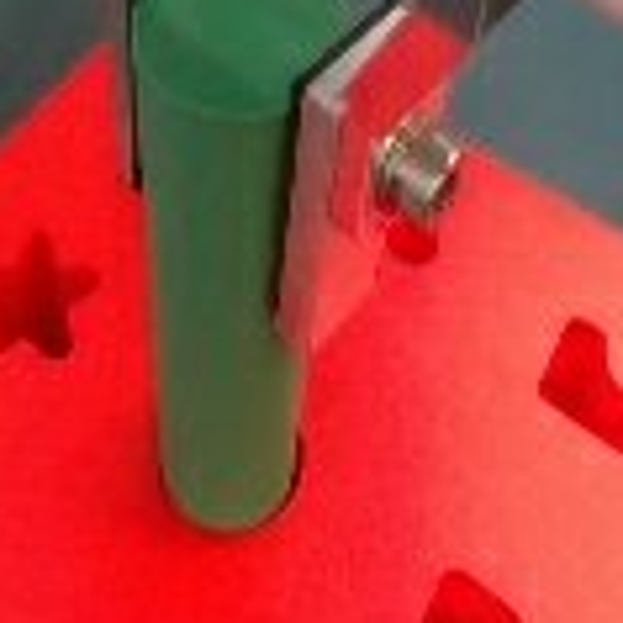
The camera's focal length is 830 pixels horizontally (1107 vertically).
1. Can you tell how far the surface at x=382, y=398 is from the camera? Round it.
Maybe 21 centimeters.
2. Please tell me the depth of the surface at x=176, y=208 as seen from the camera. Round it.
The depth is 13 centimeters.
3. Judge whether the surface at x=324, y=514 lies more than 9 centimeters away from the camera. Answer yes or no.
yes
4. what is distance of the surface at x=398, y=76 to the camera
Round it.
Its depth is about 11 centimeters.
